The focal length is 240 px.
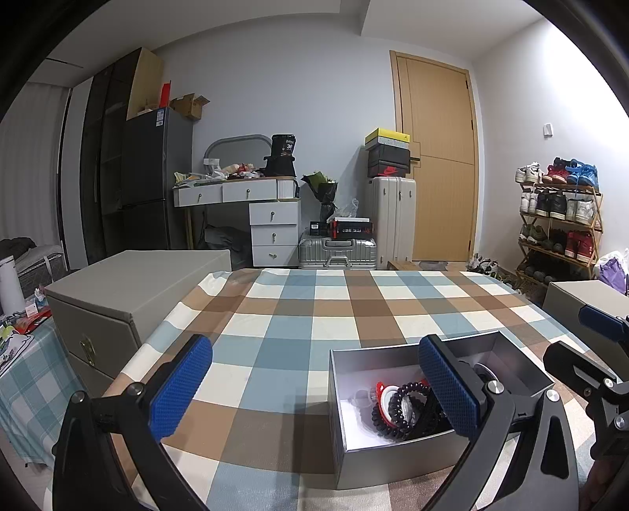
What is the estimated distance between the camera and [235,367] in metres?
0.249

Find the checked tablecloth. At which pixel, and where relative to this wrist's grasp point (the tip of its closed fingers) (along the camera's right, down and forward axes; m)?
[299,330], offset (-0.022, 0.051, 0.200)

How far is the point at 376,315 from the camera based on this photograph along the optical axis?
37.1 centimetres

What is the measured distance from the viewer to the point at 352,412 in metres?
0.190

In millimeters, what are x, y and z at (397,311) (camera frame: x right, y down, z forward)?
(136, 70, 380)

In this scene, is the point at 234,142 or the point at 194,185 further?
the point at 234,142

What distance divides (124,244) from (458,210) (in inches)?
124.23

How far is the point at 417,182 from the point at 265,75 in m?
1.726

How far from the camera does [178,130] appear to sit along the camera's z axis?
5.051 ft

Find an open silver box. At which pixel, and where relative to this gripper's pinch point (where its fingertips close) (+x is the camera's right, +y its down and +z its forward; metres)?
(393,462), offset (0.049, 0.084, -0.023)

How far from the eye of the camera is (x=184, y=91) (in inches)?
65.25

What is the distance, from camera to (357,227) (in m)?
1.415

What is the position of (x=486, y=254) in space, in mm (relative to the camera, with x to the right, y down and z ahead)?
(1711, -148, 1985)

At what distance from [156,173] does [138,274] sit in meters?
1.546

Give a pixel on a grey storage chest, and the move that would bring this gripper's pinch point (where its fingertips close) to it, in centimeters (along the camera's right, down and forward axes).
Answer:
(130, 283), offset (-34.5, -0.7, 22.6)

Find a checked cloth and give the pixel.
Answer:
(24, 374)

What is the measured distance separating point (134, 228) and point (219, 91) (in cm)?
146.1

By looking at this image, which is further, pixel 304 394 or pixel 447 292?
pixel 447 292

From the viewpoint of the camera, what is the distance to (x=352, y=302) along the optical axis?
0.415 m

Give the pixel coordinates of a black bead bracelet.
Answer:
(396, 409)

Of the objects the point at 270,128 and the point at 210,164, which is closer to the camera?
the point at 210,164

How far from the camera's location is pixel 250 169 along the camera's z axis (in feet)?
5.559
